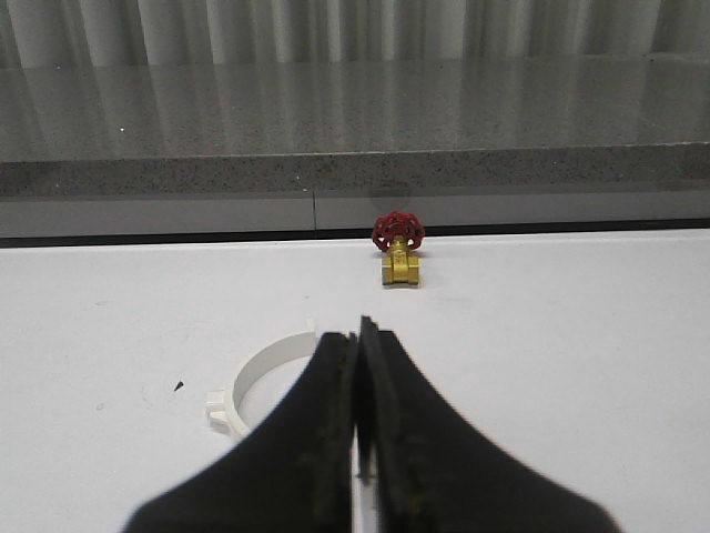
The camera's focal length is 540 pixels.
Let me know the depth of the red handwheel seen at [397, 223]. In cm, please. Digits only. 52.6
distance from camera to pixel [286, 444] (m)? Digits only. 0.075
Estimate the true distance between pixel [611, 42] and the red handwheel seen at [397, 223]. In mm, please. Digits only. 750
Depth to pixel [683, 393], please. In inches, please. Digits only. 14.2
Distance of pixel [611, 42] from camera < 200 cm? yep
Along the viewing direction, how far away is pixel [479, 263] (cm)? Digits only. 53.1
